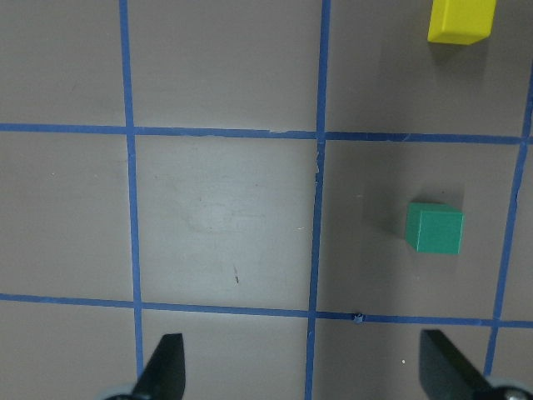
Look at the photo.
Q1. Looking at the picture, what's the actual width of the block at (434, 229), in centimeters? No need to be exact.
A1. 6

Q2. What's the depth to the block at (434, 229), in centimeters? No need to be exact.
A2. 43

